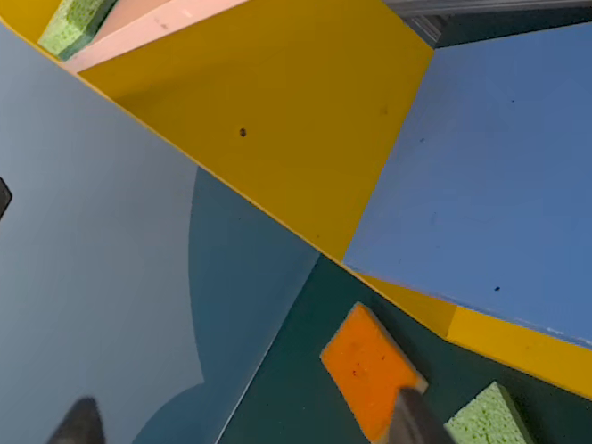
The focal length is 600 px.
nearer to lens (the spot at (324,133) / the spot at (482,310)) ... The spot at (482,310)
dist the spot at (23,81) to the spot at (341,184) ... 39.8 cm
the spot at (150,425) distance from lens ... 83.3 cm
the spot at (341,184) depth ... 50.7 cm
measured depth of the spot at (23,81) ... 65.1 cm
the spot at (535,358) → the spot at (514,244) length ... 15.3 cm
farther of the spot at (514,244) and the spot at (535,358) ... The spot at (535,358)
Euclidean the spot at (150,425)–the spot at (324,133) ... 50.6 cm
